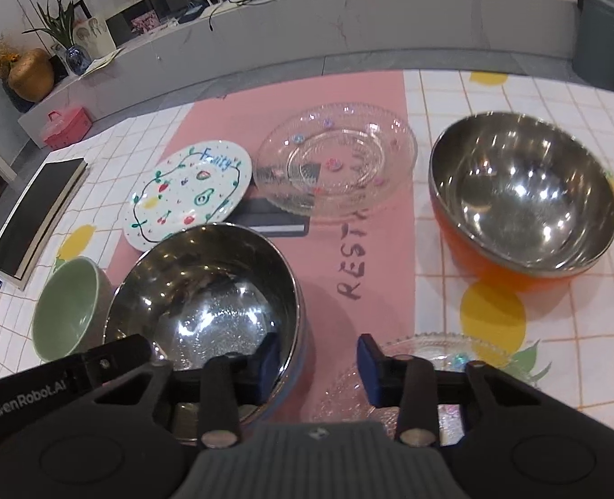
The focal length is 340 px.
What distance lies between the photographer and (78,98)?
1416 mm

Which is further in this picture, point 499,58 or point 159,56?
point 159,56

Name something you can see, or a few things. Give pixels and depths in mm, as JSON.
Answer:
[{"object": "orange-sided steel bowl", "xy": [523, 201], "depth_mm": 195}, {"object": "small dark card", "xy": [273, 221], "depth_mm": 281}]

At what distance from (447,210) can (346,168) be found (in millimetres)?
142

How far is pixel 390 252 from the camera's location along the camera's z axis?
0.240 m

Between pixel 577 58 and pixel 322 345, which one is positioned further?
pixel 577 58

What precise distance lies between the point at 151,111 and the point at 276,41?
2.174 feet

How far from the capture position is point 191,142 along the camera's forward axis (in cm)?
38.2

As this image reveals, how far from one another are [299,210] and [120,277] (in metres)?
0.187

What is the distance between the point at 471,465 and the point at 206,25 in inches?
59.93

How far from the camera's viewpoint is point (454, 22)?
3.284 ft

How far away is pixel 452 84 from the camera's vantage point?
330mm

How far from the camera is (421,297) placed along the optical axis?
217mm

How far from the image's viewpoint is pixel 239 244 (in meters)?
0.183

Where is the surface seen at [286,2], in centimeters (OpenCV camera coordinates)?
(-8.9, -94.6, 104.0)

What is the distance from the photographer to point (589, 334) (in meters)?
0.167

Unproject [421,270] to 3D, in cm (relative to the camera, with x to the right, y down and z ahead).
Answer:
(8.0, 1.4, 22.7)

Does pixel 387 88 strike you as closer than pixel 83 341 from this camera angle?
No
